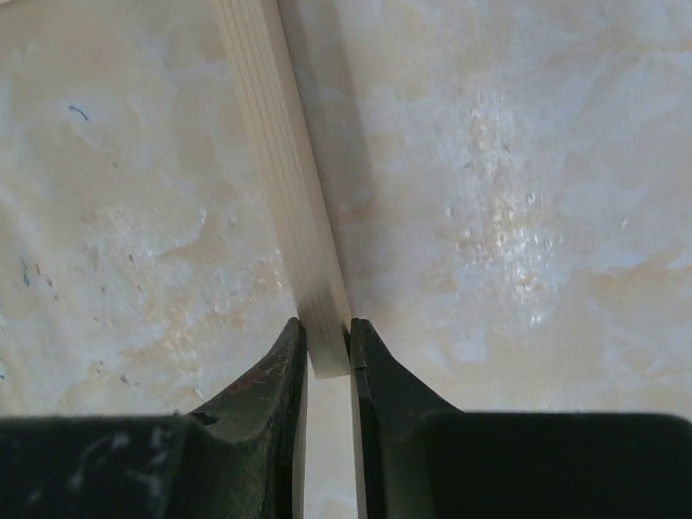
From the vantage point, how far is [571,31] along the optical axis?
0.429 feet

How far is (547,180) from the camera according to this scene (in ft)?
0.475

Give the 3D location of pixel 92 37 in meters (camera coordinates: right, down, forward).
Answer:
(-0.077, -0.067, 0.141)

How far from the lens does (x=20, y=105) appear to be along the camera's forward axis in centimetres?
15.0

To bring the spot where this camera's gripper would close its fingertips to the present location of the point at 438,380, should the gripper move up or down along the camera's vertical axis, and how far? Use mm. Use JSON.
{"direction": "down", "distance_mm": 23}

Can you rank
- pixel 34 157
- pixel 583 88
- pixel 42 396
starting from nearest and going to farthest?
1. pixel 583 88
2. pixel 34 157
3. pixel 42 396

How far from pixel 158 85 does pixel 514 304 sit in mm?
136

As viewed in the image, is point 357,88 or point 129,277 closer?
point 357,88

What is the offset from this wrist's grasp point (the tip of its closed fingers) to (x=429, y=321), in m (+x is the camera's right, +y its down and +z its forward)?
(0.033, 0.000, 0.015)

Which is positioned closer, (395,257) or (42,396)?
(395,257)

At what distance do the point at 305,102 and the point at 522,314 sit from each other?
0.101 metres

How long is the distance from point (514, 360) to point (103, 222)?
15.3 centimetres

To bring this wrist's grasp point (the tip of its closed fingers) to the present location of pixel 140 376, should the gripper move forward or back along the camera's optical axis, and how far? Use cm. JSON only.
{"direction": "forward", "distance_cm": 3.3}

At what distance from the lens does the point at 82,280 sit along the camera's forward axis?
0.170 m

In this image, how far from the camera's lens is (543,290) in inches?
6.17

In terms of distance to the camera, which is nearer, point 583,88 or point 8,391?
point 583,88

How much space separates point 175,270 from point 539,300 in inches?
4.98

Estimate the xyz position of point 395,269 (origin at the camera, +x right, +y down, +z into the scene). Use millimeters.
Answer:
(17, 3, 159)

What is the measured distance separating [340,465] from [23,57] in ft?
0.597

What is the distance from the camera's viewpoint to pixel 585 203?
0.480 feet

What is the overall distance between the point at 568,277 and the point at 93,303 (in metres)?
0.169

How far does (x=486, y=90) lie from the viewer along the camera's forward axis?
0.138 m

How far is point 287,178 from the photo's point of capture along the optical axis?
0.131 m

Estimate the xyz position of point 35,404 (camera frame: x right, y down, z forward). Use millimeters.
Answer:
(-128, 60, 191)

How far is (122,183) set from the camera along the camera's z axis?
156 mm

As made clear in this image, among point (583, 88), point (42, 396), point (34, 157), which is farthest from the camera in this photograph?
point (42, 396)

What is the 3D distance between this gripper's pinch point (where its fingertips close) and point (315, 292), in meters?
0.016
